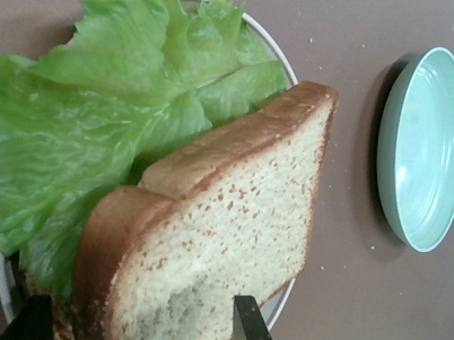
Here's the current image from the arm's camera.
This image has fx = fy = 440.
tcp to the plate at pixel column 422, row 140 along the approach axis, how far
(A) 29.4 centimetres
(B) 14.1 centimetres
A
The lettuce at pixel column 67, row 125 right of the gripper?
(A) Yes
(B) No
B
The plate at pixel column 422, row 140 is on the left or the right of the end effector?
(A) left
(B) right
B
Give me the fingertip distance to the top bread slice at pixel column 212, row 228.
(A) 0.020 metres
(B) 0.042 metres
B
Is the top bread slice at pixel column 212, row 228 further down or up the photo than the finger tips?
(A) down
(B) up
B
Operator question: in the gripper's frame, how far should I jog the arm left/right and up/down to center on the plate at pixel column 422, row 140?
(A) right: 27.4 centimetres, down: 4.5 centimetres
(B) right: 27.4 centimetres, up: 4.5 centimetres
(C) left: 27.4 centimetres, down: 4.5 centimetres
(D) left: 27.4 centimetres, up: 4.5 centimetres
B
